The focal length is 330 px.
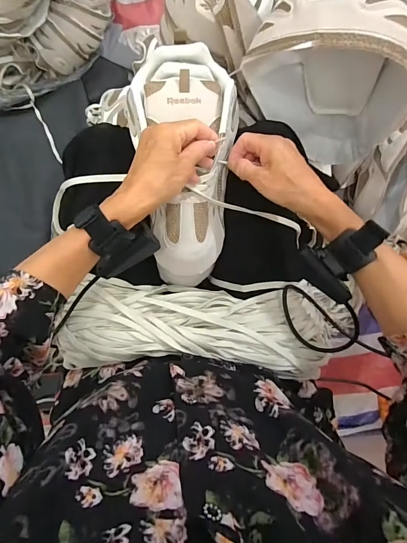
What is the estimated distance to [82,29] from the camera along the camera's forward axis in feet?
2.061

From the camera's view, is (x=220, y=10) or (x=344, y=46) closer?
(x=344, y=46)

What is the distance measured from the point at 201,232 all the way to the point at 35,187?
507 mm

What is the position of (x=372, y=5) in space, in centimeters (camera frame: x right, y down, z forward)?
(14.7, -23.3, 28.0)

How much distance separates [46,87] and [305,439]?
80.6cm

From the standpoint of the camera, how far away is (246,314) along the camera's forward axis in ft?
1.353

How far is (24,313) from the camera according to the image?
274 mm

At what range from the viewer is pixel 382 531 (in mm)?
198

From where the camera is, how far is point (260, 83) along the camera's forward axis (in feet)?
1.354

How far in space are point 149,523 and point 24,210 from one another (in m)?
0.680

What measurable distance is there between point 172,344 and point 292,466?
179 millimetres

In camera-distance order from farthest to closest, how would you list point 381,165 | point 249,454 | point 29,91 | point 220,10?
point 29,91
point 381,165
point 220,10
point 249,454

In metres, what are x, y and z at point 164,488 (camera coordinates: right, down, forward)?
(-0.027, 0.140, 0.233)

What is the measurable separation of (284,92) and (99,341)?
0.401 metres

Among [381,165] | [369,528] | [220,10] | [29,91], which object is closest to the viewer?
[369,528]

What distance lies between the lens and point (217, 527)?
21.1 cm

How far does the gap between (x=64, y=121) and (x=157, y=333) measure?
570 millimetres

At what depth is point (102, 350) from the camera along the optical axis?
0.402 m

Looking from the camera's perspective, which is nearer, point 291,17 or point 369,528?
point 369,528

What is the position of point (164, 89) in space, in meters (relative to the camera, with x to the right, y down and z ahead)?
(-0.043, -0.204, 0.348)

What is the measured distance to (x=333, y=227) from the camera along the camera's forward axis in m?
0.330

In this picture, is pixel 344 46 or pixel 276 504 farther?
pixel 344 46

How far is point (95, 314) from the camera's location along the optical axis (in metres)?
0.403
